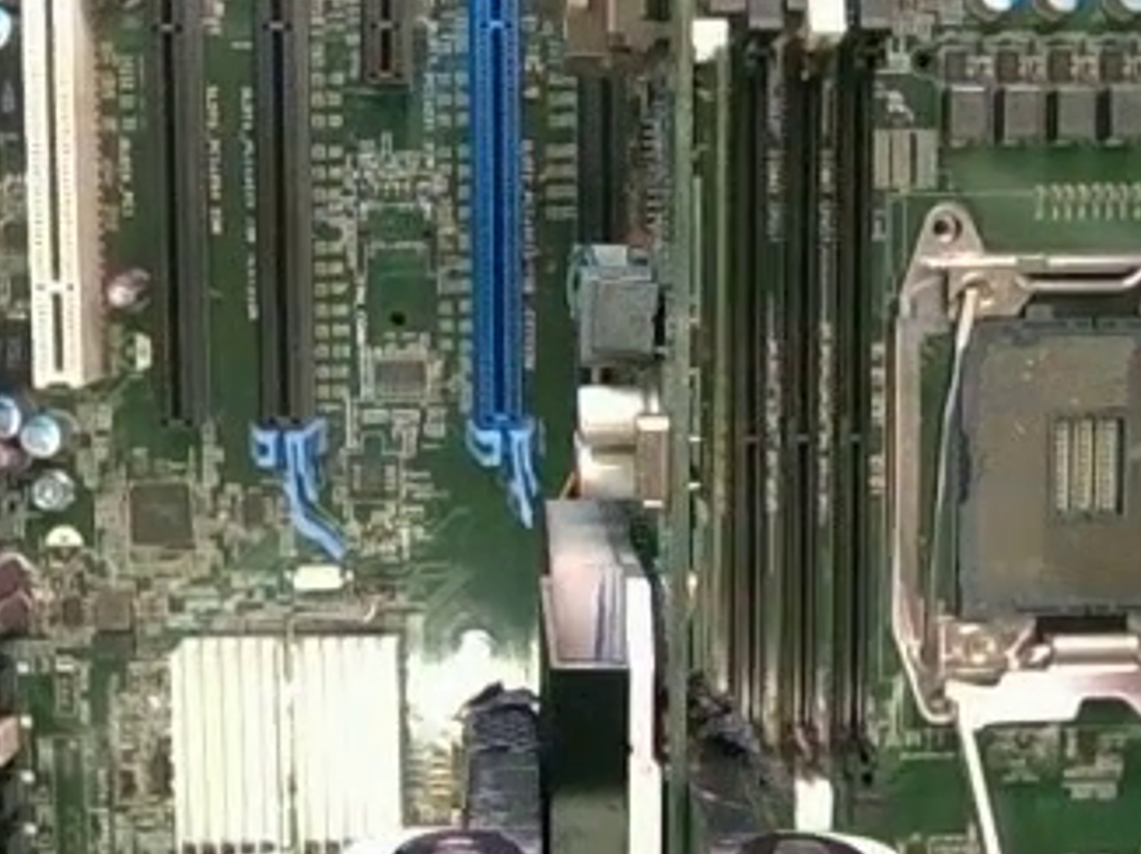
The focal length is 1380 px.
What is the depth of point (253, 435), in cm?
26.0
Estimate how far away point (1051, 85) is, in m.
0.266
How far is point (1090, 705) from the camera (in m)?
0.267
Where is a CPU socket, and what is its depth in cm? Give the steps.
Location: (1083, 400)
Edge pixels: (1081, 258), (1087, 664)
Span in the image = √((1087 - 1081)² + (664 - 258)²) = 406 px
True span ≈ 8.0 cm
Depth = focal length · true span / span in the image = 1380 · 8.0 / 406 = 27.2 cm
